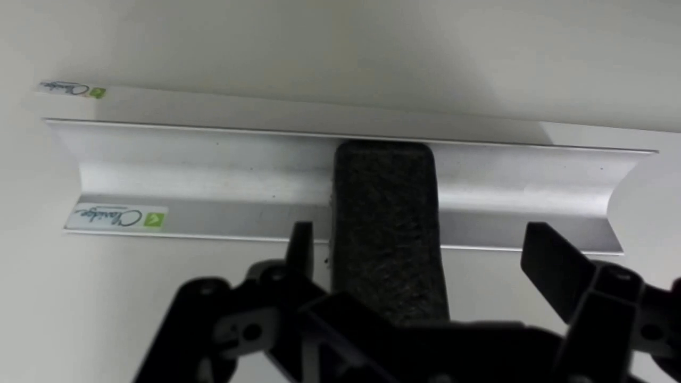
does the camera sit more than 10 cm from the spot at 227,97
(yes/no) Yes
The spot at 162,34 is how far from the camera? Round it. Reply in plain English. The depth is 35 cm.
How do the spot at 634,71 and the spot at 59,183 compare, which is closer to the camera? Reply in plain English. The nearer one is the spot at 59,183.
Need depth of the spot at 109,225 from the camera. Round it. Reply in plain English. Around 21 cm.
distance camera the spot at 564,27
Round it. Reply in plain English. The depth is 36 cm.
